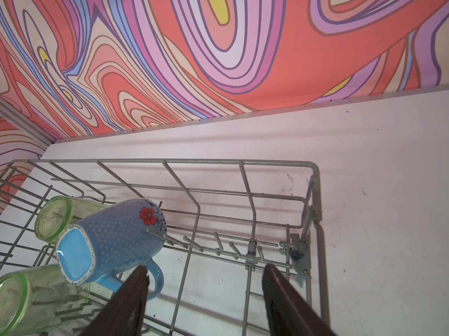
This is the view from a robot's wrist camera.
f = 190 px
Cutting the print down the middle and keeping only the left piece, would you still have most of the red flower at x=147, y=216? Yes
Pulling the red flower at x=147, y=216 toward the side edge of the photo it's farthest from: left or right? Right
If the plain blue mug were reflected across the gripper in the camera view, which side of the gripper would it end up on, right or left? Right
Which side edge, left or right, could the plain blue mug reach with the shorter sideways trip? Left
